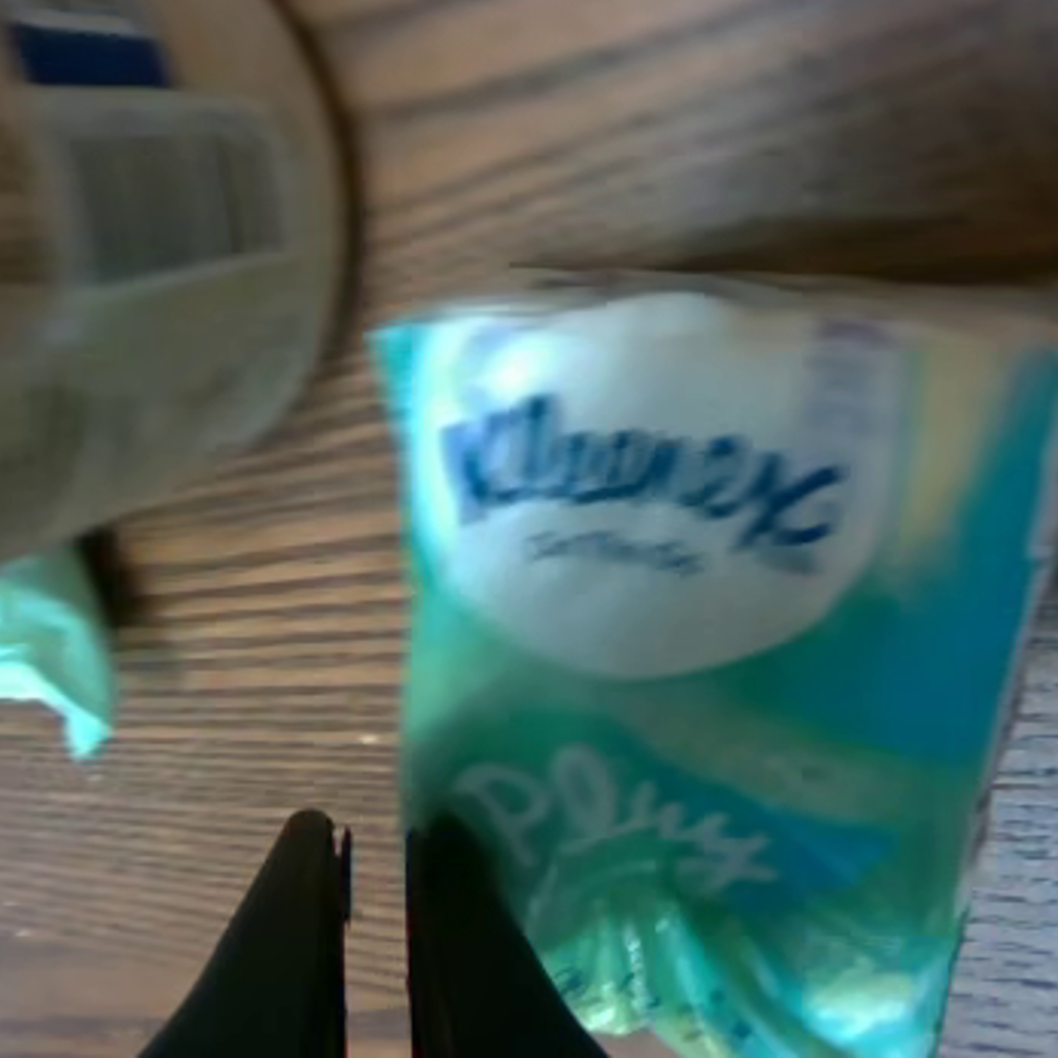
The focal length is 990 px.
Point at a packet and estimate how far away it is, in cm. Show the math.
Pixel: (739, 468)
Opposite edges: (410, 666), (1016, 666)
Size in pixels = 1016 − 410 = 606 px
Real size ≈ 4.3 cm
Distance from the camera = focal length × real size ÷ size in pixels = 990 × 4.3 ÷ 606 = 7.0 cm
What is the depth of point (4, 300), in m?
0.07
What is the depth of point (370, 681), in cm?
13.0
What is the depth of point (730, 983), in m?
0.08
